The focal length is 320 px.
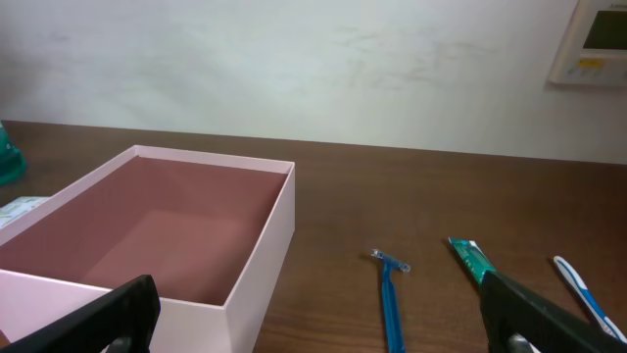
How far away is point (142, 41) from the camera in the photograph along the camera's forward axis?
0.57 metres

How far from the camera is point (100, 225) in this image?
1.078 feet

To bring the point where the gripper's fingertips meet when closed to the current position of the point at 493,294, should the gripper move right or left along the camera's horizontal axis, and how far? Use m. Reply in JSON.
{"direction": "right", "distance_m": 0.051}

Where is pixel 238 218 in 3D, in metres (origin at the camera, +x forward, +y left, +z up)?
(0.392, 0.089, -0.053)

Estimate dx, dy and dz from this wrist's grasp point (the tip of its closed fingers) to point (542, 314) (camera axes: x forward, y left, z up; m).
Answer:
(-0.025, -0.051, 0.004)

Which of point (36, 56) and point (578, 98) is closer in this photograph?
point (578, 98)

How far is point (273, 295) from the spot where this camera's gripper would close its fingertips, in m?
0.23

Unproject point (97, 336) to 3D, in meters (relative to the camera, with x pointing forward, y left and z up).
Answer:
(0.070, 0.047, -0.036)

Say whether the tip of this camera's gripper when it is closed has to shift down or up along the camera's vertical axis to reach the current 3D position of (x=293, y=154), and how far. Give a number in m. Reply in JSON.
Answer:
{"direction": "up", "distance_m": 0.073}

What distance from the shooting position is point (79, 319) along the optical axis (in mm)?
67

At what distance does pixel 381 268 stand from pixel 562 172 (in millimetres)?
438

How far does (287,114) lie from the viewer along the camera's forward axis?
24.08 inches

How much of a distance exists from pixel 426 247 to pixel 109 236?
1.169ft

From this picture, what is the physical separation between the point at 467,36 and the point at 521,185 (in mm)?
257

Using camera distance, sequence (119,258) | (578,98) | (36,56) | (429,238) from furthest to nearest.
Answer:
(36,56) > (578,98) > (429,238) > (119,258)

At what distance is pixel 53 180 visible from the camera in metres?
0.47

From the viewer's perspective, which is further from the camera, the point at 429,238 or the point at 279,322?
the point at 429,238

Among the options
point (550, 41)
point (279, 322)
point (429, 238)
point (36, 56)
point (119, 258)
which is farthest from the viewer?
point (36, 56)

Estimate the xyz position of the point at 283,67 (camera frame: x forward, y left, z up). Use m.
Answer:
(0.568, 0.049, 0.194)

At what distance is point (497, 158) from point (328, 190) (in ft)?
1.16

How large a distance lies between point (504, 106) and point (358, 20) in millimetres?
302

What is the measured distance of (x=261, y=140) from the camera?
2.065 ft

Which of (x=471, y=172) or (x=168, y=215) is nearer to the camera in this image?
(x=168, y=215)

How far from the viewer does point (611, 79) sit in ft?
1.73

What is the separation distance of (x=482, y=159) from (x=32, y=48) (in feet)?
2.86

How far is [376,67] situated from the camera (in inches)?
21.79

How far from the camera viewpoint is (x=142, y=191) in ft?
1.27
